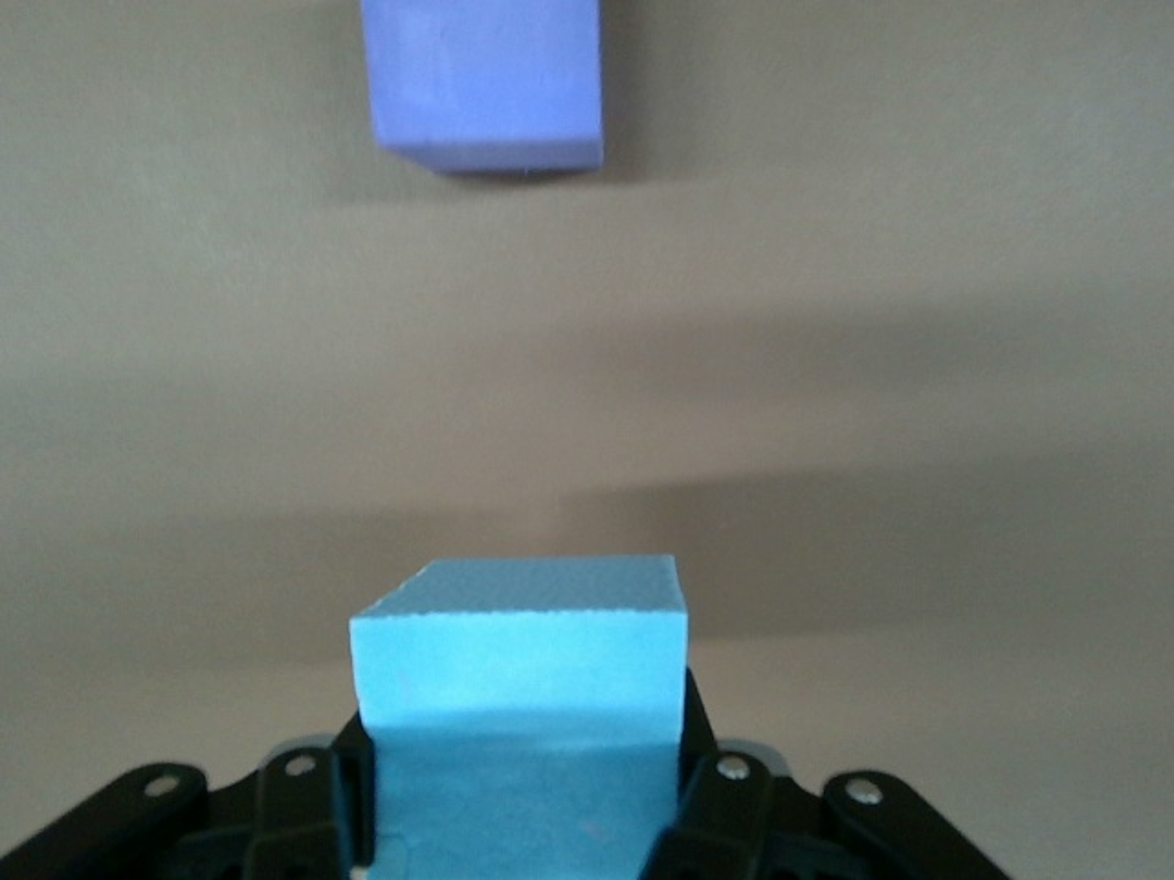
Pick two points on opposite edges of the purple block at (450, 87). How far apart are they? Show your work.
Actual size ≈ 6.1 cm
Edge pixels: (369, 87), (600, 87)
Size in pixels = 600 - 369 = 231 px
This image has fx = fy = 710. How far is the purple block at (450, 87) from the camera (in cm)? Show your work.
Depth = focal length * actual size / size in pixels = 710 * 6.1 / 231 = 18.7 cm
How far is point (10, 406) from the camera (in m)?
0.27
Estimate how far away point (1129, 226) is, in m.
0.25
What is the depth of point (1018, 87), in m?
0.24
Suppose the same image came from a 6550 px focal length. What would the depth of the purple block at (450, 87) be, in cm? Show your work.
Depth = focal length * actual size / size in pixels = 6550 * 6.1 / 231 = 173.0 cm
